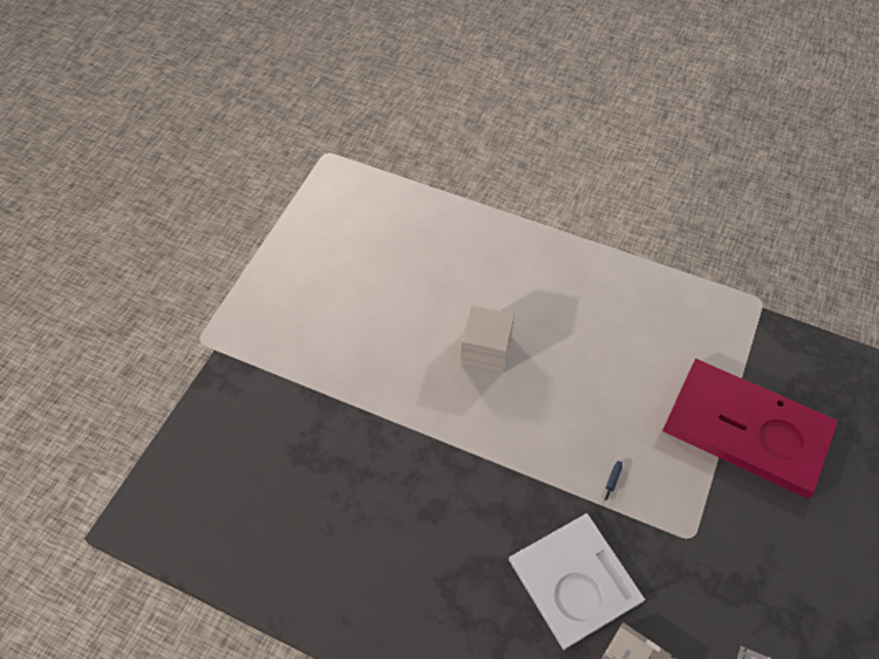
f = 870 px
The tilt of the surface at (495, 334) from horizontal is 0°.
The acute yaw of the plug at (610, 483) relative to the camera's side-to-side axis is 66°.
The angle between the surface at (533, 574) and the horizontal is 0°.
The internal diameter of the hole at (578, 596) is 4.9 centimeters.
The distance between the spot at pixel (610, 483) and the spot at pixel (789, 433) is 21.3 centimeters.
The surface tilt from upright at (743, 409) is 90°.
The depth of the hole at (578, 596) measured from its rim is 0.4 centimeters.
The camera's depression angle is 59°.
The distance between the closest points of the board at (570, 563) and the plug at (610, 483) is 2.6 centimeters.
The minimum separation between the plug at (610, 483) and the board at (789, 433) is 6.5 centimeters.
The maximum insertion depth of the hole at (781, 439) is 0.5 centimeters.
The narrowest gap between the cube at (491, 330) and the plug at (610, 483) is 16.6 centimeters.
